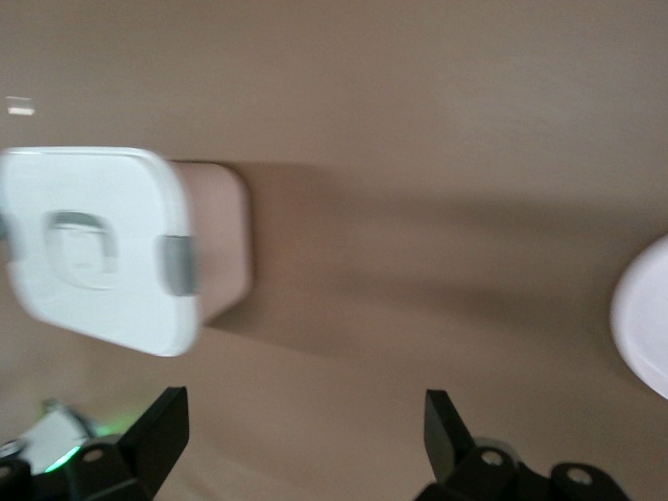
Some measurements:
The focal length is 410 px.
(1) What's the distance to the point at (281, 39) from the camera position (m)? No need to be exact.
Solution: Around 0.48 metres.
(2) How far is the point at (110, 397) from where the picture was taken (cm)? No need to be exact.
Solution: Close to 83 centimetres.
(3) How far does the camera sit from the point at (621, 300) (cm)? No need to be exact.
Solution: Approximately 38 centimetres.
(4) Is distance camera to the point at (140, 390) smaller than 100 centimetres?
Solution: Yes
